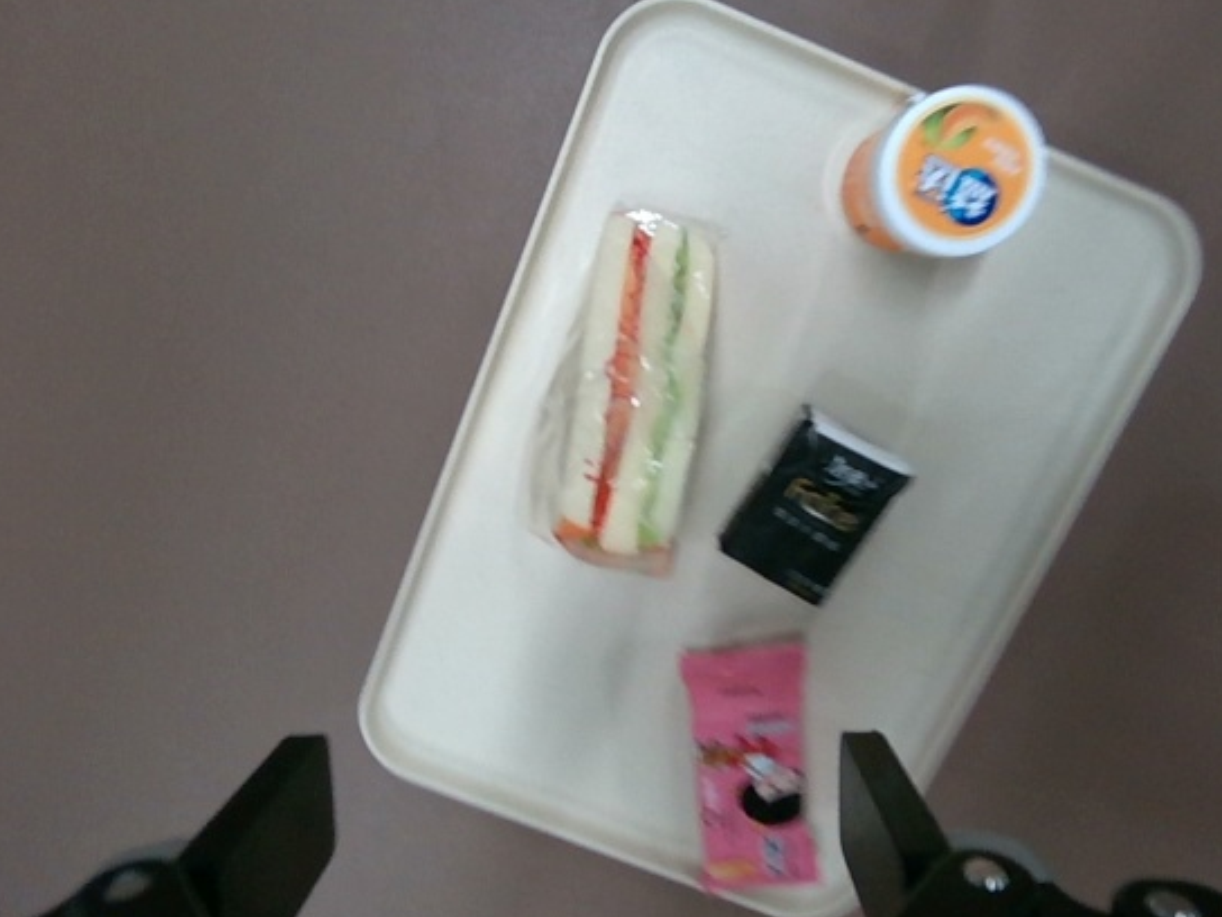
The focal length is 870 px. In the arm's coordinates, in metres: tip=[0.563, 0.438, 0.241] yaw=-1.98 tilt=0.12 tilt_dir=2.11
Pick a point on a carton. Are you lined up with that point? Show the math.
Carton: at (816, 504)
Where the gripper would land: (658, 469)
Gap right in the image ≈ 0.065 m
Gap up in the image ≈ -0.022 m
Image right, in the arm's axes = (cos(yaw), sin(yaw)) = (cos(-1.98), sin(-1.98)) = (-0.398, -0.917)
Image up, in the arm's axes = (-sin(yaw), cos(yaw)) = (0.917, -0.398)
Move = gap right × image right + gap up × image up = 0.065 × (-0.398, -0.917) + (-0.022) × (0.917, -0.398) = (-0.046, -0.051) m
Target = tip + move = (0.563, 0.438) + (-0.046, -0.051) = (0.517, 0.387) m
Distance to move = √((-0.046)² + (-0.051)²) = 0.069 m
Lined up (within 0.02 m)? 0.069 ≥ 0.02, so no
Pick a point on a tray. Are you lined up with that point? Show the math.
Tray: at (1041, 468)
Where the gripper would land: (658, 469)
Gap right in the image ≈ 0.169 m
Gap up in the image ≈ -0.015 m
Image right, in the arm's axes = (cos(yaw), sin(yaw)) = (cos(-1.98), sin(-1.98)) = (-0.398, -0.917)
Image up, in the arm's axes = (-sin(yaw), cos(yaw)) = (0.917, -0.398)
Move = gap right × image right + gap up × image up = 0.169 × (-0.398, -0.917) + (-0.015) × (0.917, -0.398) = (-0.081, -0.149) m
Target = tip + move = (0.563, 0.438) + (-0.081, -0.149) = (0.482, 0.289) m
Distance to move = √((-0.081)² + (-0.149)²) = 0.170 m
Lined up (within 0.02 m)? 0.170 ≥ 0.02, so no
